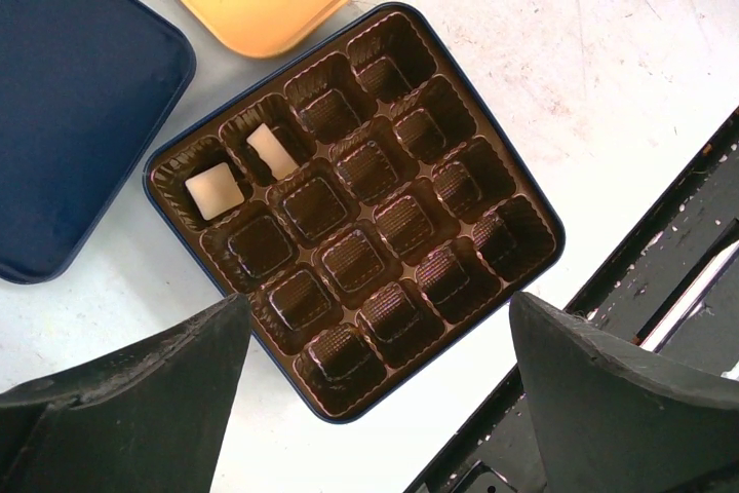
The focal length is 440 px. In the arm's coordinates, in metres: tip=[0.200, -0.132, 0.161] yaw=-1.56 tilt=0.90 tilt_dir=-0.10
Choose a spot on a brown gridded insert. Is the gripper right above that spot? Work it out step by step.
Brown gridded insert: at (375, 249)
Spot straight below the gripper: (353, 276)
Offset right in the image ≈ 0.014 m
Offset up in the image ≈ 0.019 m
Image right, in the arm's axes = (cos(yaw), sin(yaw)) = (cos(-1.56), sin(-1.56)) = (0.011, -1.000)
Image up, in the arm's axes = (-sin(yaw), cos(yaw)) = (1.000, 0.011)
Move = offset right × image right + offset up × image up = 0.014 × (0.011, -1.000) + 0.019 × (1.000, 0.011) = (0.019, -0.014) m
Target = tip + move = (0.200, -0.132) + (0.019, -0.014) = (0.219, -0.146) m
Distance to move = √(0.019² + (-0.014)²) = 0.024 m
Lined up (within 0.02 m)? 0.024 ≥ 0.02, so no
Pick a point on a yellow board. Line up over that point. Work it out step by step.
Yellow board: at (260, 26)
Spot straight below the gripper: (353, 276)
Offset right in the image ≈ -0.060 m
Offset up in the image ≈ 0.167 m
Image right, in the arm's axes = (cos(yaw), sin(yaw)) = (cos(-1.56), sin(-1.56)) = (0.011, -1.000)
Image up, in the arm's axes = (-sin(yaw), cos(yaw)) = (1.000, 0.011)
Move = offset right × image right + offset up × image up = -0.060 × (0.011, -1.000) + 0.167 × (1.000, 0.011) = (0.166, 0.062) m
Target = tip + move = (0.200, -0.132) + (0.166, 0.062) = (0.366, -0.070) m
Distance to move = √(0.166² + 0.062²) = 0.177 m
Lined up already (within 0.02 m)? 0.177 ≥ 0.02, so no
